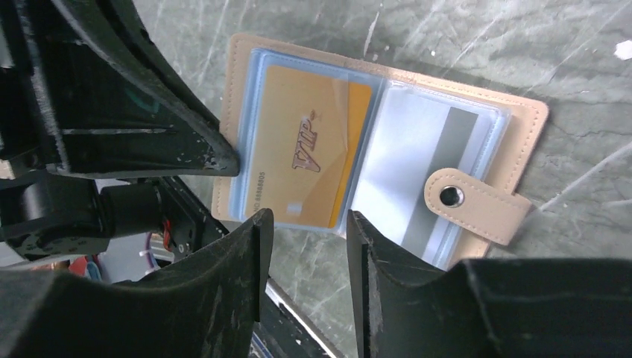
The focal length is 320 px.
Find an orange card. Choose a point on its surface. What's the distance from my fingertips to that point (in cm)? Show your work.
Where the fingertips would meet: at (309, 218), depth ≈ 14.9 cm
Orange card: at (305, 159), depth ≈ 17.8 cm
Ahead = object depth − fingertip depth = 17.8 − 14.9 = 2.9 cm
Right of the fingertips ≈ -0.3 cm
Down from the fingertips ≈ -2.8 cm
Distance = √(ahead² + right² + down²) = √(2.9² + (-0.3)² + (-2.8)²) = 4.0 cm
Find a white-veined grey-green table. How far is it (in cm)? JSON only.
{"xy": [582, 45], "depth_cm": 12.7}
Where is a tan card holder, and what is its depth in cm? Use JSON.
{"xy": [488, 212], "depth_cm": 14.3}
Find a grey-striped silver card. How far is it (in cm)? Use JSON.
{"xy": [406, 159], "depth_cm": 17.2}
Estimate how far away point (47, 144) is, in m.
0.148
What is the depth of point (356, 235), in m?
0.109
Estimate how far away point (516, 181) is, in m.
0.145
